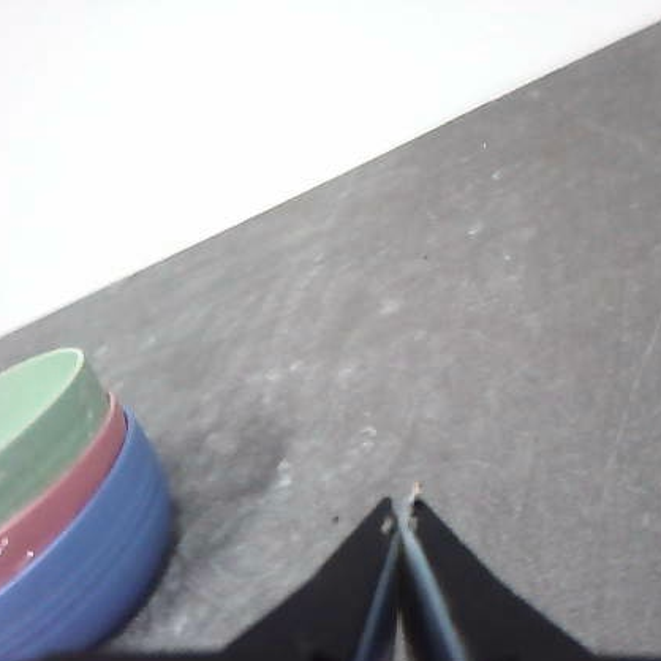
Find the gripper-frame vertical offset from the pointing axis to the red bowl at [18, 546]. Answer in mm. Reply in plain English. It's 94 mm down.
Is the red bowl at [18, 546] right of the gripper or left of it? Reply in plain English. Left, as far as I can tell.
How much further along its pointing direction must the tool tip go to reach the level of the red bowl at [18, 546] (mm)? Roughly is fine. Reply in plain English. Estimated 127 mm.
